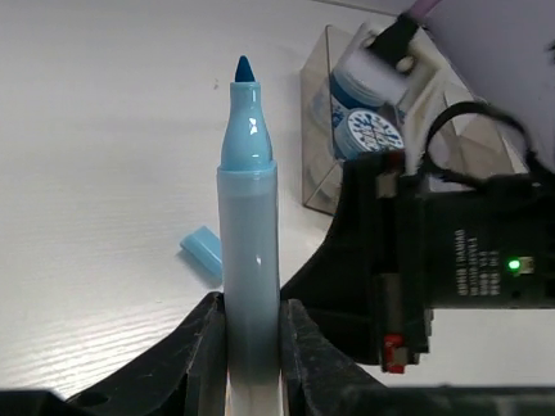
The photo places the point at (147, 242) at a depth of thirty-seven centimetres.
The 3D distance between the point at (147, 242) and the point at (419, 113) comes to twenty-two centimetres.
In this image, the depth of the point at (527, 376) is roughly forty-six centimetres.
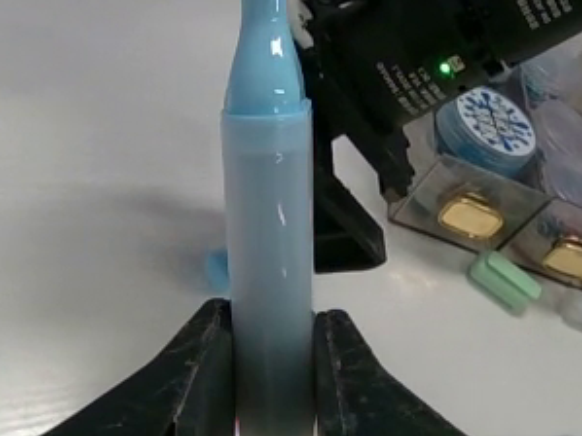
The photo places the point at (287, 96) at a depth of twelve centimetres.
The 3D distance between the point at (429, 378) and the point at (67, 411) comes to twenty centimetres.
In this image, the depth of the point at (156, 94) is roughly forty-seven centimetres.
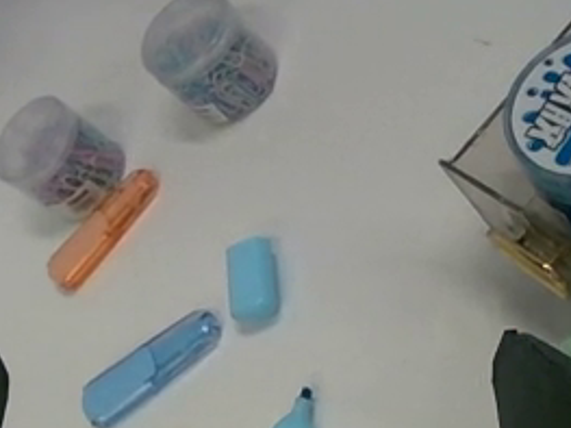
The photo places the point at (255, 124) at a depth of forty-nine centimetres.
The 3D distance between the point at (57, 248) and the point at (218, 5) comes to eighteen centimetres.
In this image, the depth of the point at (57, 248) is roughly fifty-three centimetres.
